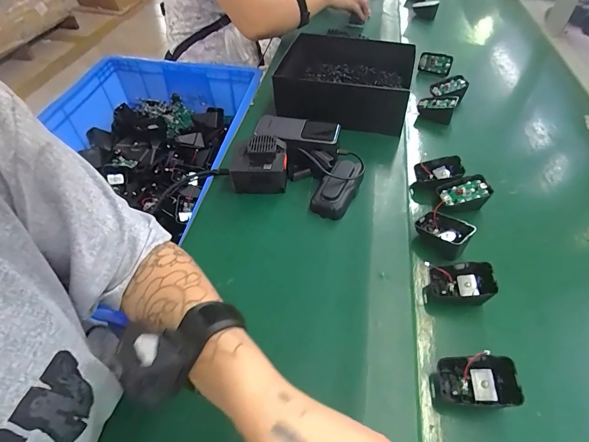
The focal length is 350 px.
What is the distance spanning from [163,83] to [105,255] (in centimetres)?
75.3

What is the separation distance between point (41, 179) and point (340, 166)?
0.370 meters

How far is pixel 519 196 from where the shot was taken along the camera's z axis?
1.686 ft

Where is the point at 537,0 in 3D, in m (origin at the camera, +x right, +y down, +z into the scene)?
(0.913, -0.825, 1.229)

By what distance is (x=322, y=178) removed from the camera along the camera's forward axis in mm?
524

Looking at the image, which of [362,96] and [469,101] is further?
[469,101]

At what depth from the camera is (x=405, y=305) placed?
1.261 feet

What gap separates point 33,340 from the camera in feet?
0.679

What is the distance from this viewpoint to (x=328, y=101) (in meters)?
0.598

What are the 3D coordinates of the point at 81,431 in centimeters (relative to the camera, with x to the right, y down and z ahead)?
(-14.7, 14.6, 25.2)

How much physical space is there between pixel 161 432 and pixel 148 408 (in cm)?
2.3

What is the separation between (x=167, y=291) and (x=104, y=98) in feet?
2.597

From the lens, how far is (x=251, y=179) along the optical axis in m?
0.500

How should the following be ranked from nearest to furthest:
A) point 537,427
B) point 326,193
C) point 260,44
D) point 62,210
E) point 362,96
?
point 62,210
point 537,427
point 326,193
point 362,96
point 260,44

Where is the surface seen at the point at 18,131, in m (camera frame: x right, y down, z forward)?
(-0.152, -0.050, 0.204)

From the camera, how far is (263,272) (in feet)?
1.648

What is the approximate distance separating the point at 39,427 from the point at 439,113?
0.674m

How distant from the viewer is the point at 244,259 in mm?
508

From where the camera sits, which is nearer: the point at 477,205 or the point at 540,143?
the point at 477,205

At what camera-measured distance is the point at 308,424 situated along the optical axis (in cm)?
19.4

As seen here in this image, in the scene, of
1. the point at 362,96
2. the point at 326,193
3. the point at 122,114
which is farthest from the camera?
the point at 122,114

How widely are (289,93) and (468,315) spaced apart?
0.439 meters

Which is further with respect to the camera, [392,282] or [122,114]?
[122,114]
